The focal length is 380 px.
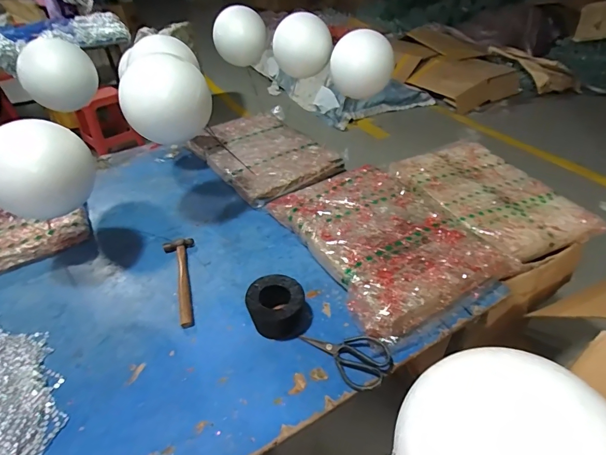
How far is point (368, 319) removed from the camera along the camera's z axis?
0.769 meters

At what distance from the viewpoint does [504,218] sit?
1.054 metres

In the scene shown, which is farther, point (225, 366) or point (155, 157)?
point (155, 157)

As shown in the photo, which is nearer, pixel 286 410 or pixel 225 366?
pixel 286 410

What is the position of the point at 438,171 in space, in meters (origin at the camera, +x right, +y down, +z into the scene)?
(0.452, -0.187, 1.265)

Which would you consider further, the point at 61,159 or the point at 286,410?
the point at 61,159

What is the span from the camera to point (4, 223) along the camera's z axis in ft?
3.486

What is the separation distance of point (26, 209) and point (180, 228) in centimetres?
36.6

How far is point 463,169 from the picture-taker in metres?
1.275

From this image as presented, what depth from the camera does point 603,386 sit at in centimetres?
74.4

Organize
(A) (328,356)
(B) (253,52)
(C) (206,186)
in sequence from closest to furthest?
(A) (328,356)
(C) (206,186)
(B) (253,52)

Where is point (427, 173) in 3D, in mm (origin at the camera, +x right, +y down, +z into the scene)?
(411, -177, 1253)

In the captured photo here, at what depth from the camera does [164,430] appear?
649 millimetres

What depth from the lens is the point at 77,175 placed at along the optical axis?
89.2 cm

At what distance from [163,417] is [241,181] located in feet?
2.346

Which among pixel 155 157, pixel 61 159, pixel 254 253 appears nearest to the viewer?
pixel 61 159

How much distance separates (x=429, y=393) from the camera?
0.354m

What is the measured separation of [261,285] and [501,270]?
0.542 metres

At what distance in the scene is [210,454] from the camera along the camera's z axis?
60.2 centimetres

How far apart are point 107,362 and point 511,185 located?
1.197 metres

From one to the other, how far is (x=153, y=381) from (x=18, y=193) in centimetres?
49.1

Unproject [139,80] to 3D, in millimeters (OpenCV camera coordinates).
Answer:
(-357, -321, 825)

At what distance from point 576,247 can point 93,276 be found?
4.194 feet
